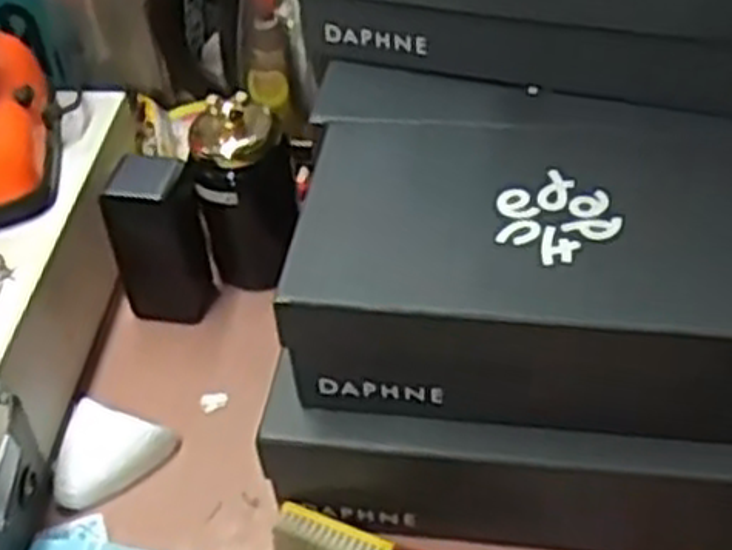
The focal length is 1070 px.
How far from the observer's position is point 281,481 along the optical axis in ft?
2.206

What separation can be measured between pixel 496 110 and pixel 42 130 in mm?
333

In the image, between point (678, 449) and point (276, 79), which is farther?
point (276, 79)

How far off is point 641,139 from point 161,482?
1.274 feet

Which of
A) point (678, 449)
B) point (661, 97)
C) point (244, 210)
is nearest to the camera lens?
point (678, 449)

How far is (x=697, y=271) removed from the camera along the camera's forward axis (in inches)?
22.23

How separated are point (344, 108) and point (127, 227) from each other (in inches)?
7.13

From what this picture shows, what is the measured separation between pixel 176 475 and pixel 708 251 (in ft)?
1.253

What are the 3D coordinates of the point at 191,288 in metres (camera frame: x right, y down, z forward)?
(-0.130, 0.009, 0.805)

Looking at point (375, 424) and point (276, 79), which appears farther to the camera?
point (276, 79)

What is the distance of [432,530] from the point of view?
685mm

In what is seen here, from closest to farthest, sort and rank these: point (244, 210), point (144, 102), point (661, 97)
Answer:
point (661, 97), point (244, 210), point (144, 102)

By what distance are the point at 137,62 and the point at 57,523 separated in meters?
0.396

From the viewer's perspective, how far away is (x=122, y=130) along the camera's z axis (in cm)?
86.4

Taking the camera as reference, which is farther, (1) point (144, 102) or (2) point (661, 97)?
(1) point (144, 102)

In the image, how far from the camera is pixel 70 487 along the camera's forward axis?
2.361ft

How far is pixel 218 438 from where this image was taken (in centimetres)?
75.5

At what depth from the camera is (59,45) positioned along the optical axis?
37.75 inches

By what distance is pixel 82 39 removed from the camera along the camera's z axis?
0.927 meters

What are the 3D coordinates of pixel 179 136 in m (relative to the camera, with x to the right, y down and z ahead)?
(-0.156, -0.117, 0.894)

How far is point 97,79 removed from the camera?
0.930 meters

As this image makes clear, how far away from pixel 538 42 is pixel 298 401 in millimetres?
269

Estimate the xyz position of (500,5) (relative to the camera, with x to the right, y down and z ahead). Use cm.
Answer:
(8.4, -17.0, 66.1)
